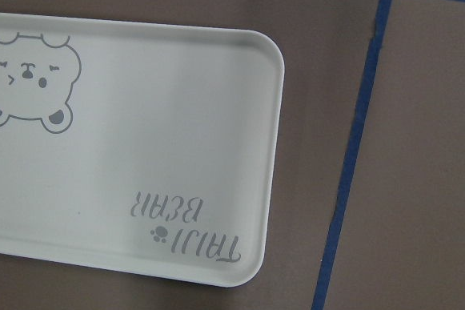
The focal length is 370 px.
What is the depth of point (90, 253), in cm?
34.7
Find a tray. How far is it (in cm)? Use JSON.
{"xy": [114, 142], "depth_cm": 34.0}
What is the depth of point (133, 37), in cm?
33.0
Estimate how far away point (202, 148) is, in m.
0.331
